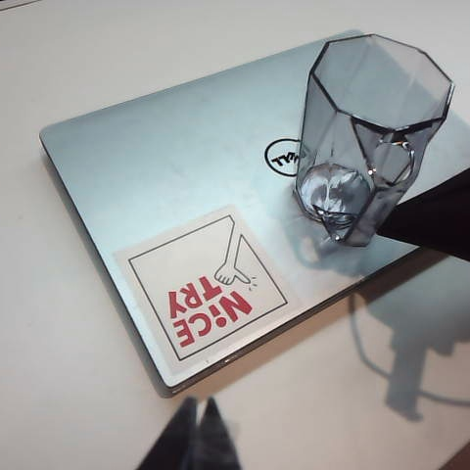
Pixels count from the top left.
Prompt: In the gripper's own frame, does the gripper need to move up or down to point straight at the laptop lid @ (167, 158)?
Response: down

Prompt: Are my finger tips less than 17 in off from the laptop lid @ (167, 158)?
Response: yes

